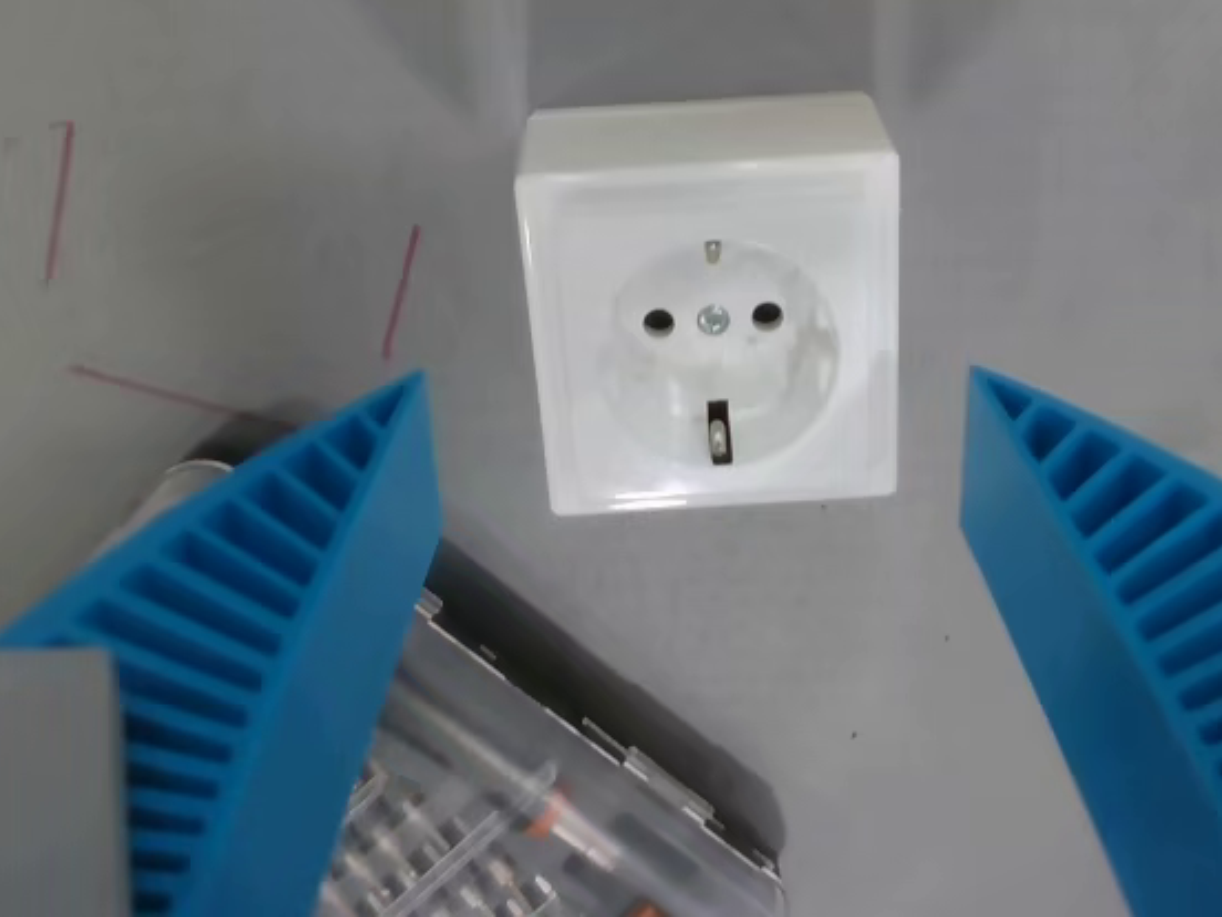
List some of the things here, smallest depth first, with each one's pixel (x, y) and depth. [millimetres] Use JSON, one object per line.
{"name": "white power socket", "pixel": [713, 286], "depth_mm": 229}
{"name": "white cylindrical object", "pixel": [184, 479], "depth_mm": 268}

